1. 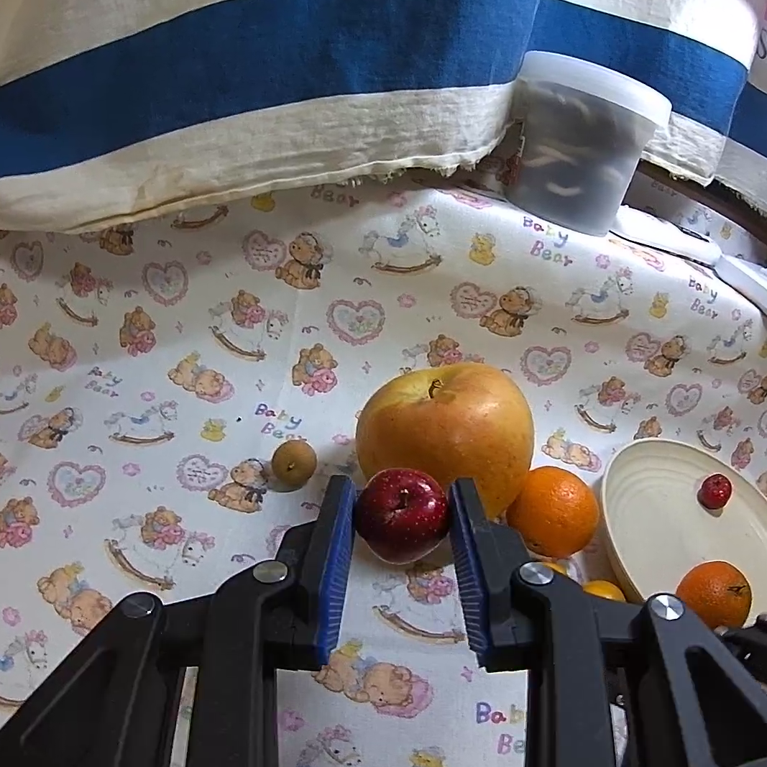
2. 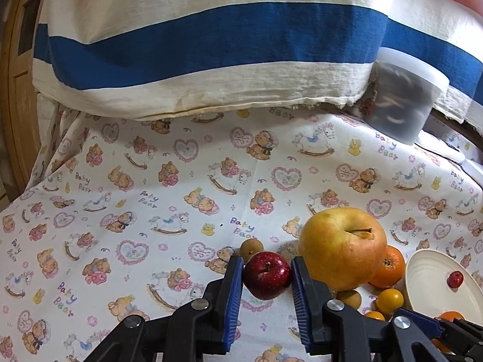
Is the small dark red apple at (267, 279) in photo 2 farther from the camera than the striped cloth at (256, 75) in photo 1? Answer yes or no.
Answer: no
